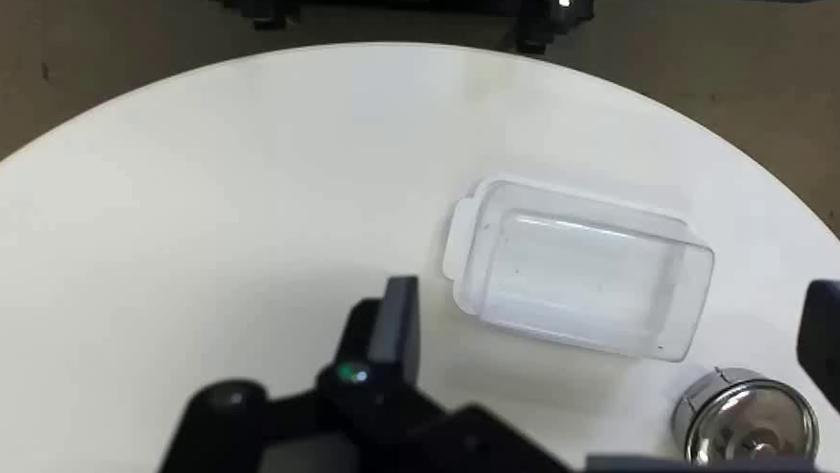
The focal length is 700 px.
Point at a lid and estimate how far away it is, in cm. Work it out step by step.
Position in the image: (744, 417)
Endpoints: (674, 419), (812, 411)
Size in pixels = √((812 − 674)² + (419 − 411)²) = 138 px
Actual size ≈ 9.7 cm
Distance from the camera = focal length × actual size / size in pixels = 700 × 9.7 / 138 = 49.2 cm
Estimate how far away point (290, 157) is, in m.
0.476
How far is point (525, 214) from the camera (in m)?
0.490
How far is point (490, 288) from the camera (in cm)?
50.2
